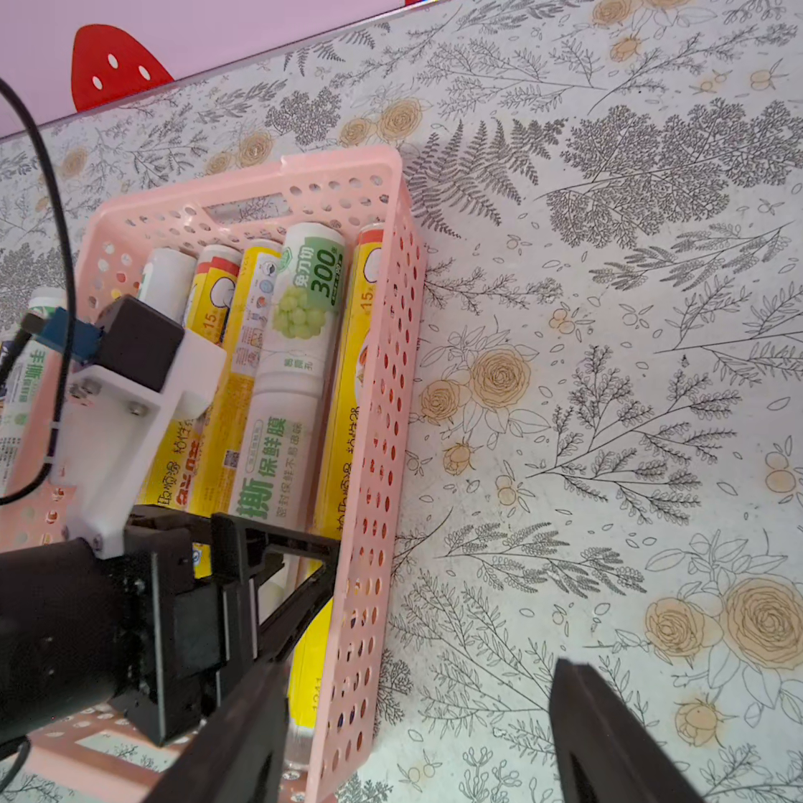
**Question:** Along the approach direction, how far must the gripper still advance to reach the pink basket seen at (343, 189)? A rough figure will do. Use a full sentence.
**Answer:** The forward distance from the fingertips along the approach axis to the pink basket seen at (343, 189) is 28 centimetres.

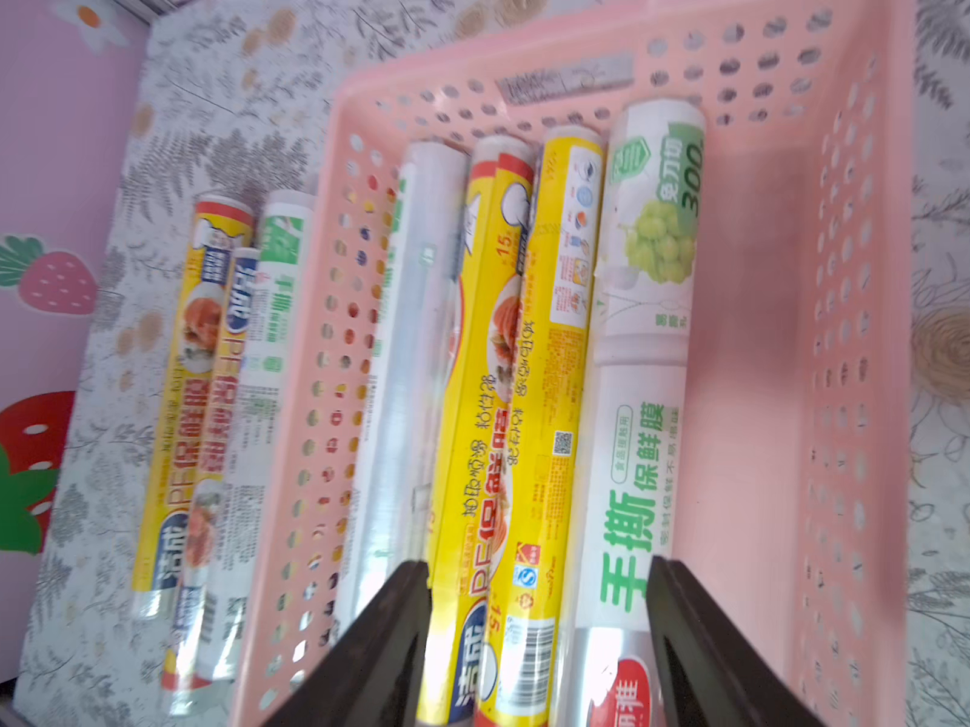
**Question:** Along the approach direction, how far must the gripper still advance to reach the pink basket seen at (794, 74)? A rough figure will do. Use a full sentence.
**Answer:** The forward distance from the fingertips along the approach axis to the pink basket seen at (794, 74) is 14 centimetres.

